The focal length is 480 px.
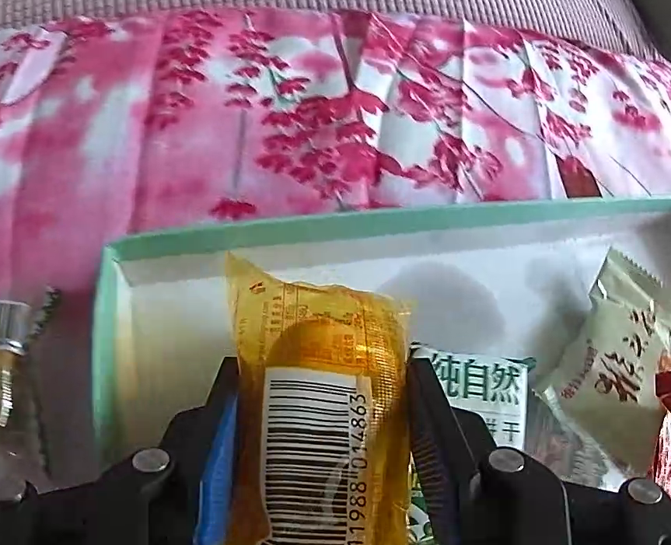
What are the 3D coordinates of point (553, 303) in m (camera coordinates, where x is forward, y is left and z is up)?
(0.189, -0.093, -0.014)

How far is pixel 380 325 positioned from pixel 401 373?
0.01 metres

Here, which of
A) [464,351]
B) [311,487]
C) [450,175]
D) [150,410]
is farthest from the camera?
[450,175]

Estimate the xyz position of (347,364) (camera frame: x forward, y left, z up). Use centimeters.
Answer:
(10.7, -0.3, -2.1)

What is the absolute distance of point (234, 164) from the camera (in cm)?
18.6

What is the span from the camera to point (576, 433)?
0.14 metres

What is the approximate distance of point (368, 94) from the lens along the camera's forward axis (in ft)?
0.71

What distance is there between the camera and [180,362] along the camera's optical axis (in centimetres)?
14.8

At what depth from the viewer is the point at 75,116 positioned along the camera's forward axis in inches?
6.98

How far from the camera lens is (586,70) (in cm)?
27.5

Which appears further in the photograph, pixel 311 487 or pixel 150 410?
pixel 150 410

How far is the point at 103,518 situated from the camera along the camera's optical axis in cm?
6.3

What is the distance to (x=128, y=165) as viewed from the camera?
0.568 ft

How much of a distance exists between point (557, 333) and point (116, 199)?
0.605 ft

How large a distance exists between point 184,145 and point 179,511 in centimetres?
15.0

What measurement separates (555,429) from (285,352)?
9.8cm

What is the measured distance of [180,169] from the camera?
178 mm

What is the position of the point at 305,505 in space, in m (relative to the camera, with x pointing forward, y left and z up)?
(0.094, 0.006, -0.050)

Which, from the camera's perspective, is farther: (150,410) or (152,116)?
(152,116)

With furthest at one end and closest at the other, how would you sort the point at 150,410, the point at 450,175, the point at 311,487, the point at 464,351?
the point at 450,175 > the point at 464,351 > the point at 150,410 > the point at 311,487

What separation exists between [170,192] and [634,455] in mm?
203

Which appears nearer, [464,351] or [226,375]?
[226,375]

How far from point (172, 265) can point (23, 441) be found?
0.248 ft
